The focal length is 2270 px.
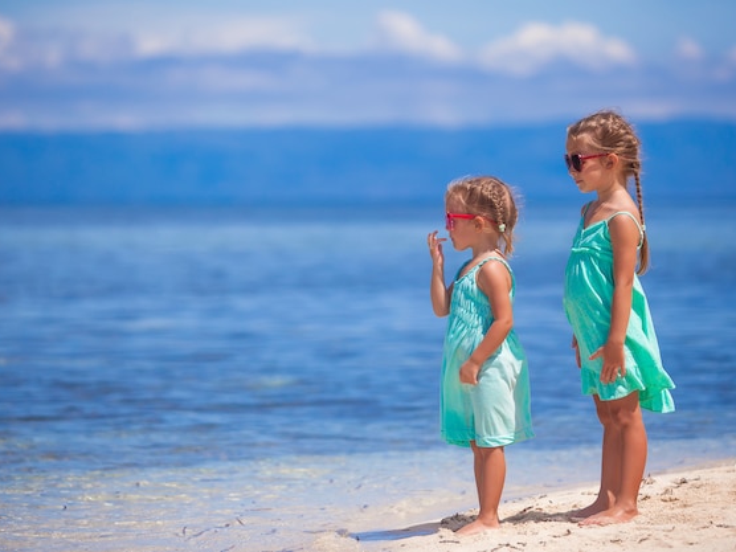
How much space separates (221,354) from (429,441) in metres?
10.5

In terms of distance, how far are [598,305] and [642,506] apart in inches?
45.8

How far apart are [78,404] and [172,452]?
4.12 meters

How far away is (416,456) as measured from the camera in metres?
14.2

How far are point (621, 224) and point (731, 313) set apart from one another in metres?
24.6

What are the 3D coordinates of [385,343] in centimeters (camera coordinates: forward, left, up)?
(2695, -21, -80)

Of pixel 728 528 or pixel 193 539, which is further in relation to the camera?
pixel 193 539

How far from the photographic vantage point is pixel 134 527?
35.9 ft

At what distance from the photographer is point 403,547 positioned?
9328 mm

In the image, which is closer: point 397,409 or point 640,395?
point 640,395

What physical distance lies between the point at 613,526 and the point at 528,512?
1134mm

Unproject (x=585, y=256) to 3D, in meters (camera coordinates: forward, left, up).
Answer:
(9.11, -0.87, 0.08)

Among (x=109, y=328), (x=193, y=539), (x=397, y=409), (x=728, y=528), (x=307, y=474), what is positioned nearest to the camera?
(x=728, y=528)

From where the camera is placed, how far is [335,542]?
33.0 feet

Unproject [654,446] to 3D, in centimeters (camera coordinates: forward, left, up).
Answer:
(1447, -182, -109)

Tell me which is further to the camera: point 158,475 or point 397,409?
point 397,409

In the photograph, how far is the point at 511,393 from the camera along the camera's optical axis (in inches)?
360

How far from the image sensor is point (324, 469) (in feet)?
44.4

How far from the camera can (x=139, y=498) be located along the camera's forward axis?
12131mm

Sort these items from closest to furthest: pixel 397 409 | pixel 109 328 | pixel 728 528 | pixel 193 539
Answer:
pixel 728 528, pixel 193 539, pixel 397 409, pixel 109 328

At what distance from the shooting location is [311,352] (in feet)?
82.9

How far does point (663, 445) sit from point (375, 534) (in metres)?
4.63

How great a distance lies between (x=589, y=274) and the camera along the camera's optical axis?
357 inches
